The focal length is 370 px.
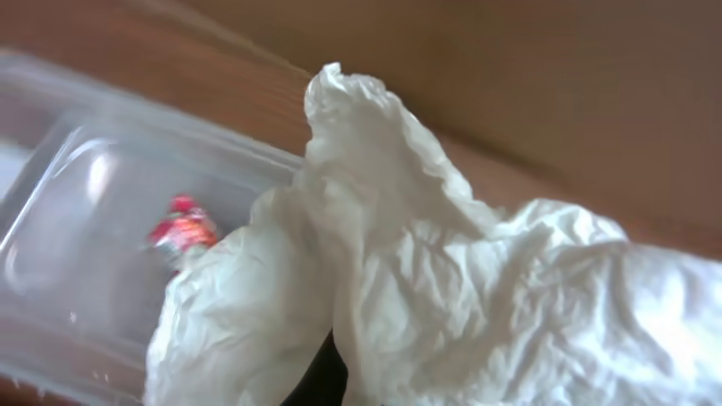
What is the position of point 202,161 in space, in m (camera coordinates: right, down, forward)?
(-0.158, -0.042, 0.360)

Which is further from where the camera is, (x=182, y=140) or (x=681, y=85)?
(x=182, y=140)

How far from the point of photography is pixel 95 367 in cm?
31.2

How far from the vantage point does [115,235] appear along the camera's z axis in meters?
0.338

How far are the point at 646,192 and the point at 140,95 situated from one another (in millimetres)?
498

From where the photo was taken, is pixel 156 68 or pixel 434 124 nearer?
pixel 434 124

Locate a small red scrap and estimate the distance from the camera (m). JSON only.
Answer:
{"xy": [179, 229], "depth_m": 0.310}

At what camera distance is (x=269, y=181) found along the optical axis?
0.357 metres

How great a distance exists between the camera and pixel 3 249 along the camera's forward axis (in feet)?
1.062

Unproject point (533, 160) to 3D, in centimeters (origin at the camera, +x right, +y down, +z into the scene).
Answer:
(16.2, -4.2, 34.9)

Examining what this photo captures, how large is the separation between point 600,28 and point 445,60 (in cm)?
10.1

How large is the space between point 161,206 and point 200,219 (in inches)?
2.22

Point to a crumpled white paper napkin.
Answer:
(452, 281)

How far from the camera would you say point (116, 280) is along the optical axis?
328mm

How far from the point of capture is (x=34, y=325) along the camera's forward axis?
1.036 feet

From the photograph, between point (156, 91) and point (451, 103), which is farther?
point (156, 91)

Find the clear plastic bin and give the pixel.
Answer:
(68, 214)

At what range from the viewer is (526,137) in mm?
319

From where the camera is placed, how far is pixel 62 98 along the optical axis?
0.353 meters

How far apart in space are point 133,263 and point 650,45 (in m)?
0.415
